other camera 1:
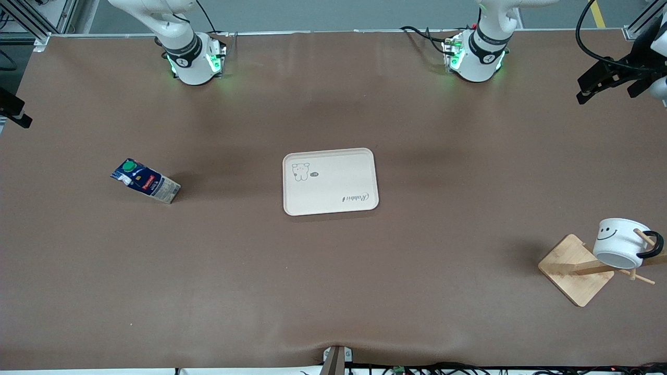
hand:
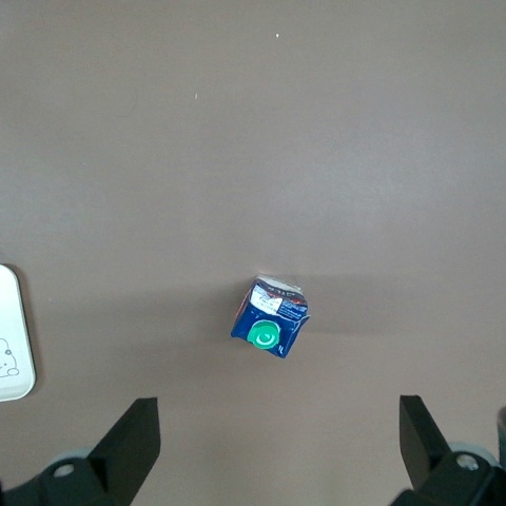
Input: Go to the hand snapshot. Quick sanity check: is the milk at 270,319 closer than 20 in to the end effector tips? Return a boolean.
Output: true
